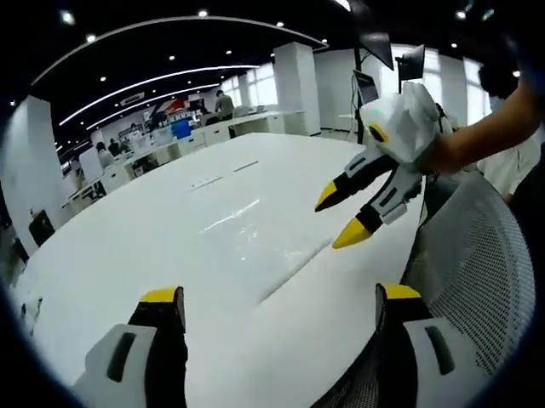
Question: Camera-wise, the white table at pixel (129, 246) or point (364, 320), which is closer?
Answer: point (364, 320)

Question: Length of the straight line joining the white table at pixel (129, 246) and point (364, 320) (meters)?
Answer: roughly 0.50 metres

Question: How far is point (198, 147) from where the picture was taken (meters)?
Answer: roughly 2.13 metres

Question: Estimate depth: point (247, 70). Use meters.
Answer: roughly 4.60 metres

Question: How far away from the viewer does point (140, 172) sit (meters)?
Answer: roughly 3.14 metres

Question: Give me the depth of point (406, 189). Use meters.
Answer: roughly 0.16 metres

